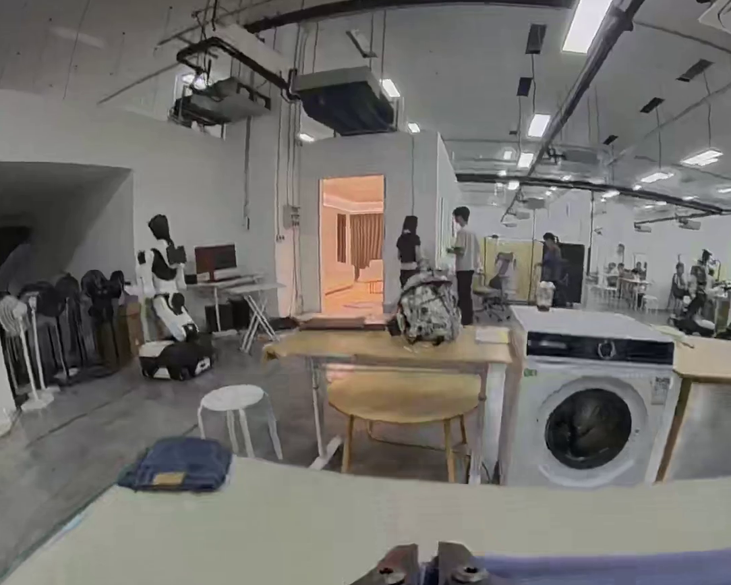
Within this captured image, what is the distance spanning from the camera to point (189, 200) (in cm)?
518.0

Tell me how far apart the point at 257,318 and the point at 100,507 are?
402.6cm

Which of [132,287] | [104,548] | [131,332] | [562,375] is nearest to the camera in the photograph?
[104,548]

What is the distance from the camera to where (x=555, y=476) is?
1214 millimetres

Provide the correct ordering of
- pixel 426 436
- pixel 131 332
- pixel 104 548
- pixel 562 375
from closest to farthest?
1. pixel 104 548
2. pixel 562 375
3. pixel 426 436
4. pixel 131 332

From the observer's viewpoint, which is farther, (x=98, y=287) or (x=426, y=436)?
(x=98, y=287)

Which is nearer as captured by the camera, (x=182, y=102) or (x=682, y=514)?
(x=682, y=514)

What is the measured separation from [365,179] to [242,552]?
21.400 feet

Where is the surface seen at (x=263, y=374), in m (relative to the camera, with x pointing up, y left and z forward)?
(-0.745, 0.980, 3.522)

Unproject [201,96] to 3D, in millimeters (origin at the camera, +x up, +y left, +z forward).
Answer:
(2824, 2321, 4780)

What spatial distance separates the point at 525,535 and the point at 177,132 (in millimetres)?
5940

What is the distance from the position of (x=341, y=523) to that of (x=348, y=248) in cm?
638.1

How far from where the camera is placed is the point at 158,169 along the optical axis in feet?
15.147

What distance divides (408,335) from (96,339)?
418.1 centimetres

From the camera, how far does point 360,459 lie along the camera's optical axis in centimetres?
189.1

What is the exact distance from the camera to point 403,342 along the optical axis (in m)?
1.536

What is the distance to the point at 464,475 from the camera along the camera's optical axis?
1.634 meters

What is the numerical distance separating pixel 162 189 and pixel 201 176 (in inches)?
31.87

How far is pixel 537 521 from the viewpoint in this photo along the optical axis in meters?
0.629

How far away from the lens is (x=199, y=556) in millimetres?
555

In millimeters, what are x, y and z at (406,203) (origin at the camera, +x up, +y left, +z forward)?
(1457, -637, 6169)

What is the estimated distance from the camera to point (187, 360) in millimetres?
3301

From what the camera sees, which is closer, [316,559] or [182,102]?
[316,559]
